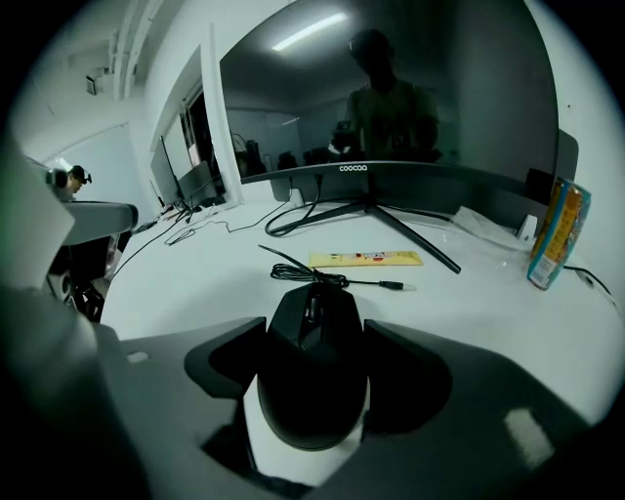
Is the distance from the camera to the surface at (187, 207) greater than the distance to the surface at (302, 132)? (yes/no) Yes.
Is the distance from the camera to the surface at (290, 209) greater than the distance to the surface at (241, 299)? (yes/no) Yes.
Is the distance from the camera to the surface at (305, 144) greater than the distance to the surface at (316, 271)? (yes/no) Yes.
